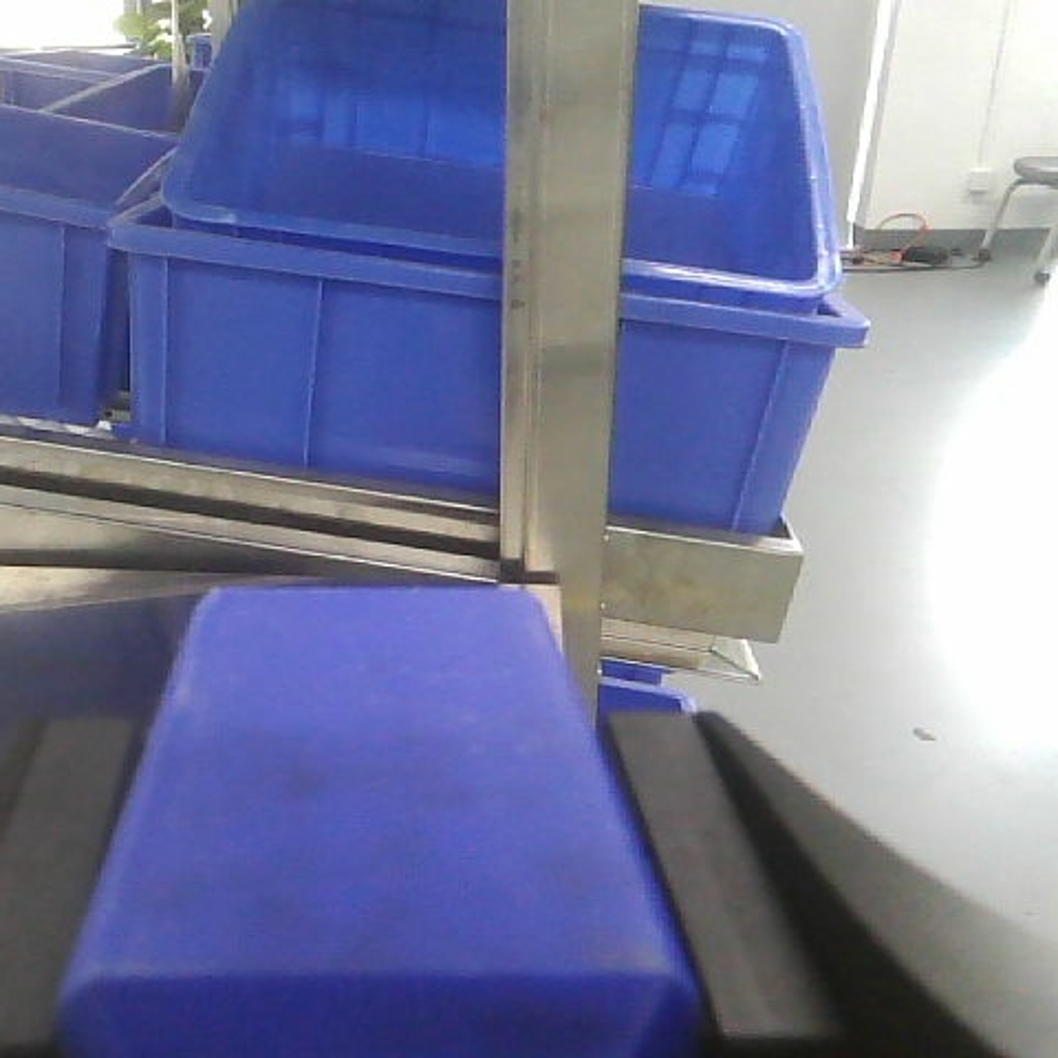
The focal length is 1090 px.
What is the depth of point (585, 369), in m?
0.61
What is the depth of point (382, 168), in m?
0.93
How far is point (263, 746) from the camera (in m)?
0.10
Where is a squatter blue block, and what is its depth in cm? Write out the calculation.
Position in the image: (378, 854)
Endpoints: (120, 823), (633, 823)
Span in pixels = 633 - 120 = 513 px
Real span: about 4.1 cm
Distance = focal length * real span / span in pixels = 1090 * 4.1 / 513 = 8.7 cm
